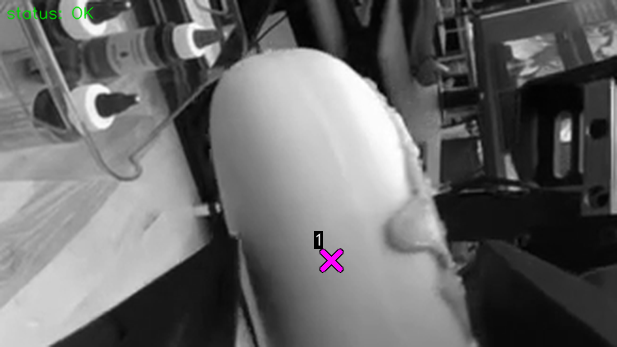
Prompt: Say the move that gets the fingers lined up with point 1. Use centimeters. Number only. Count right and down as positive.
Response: (-0.6, -0.9)

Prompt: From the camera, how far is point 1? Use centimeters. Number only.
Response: 9.3

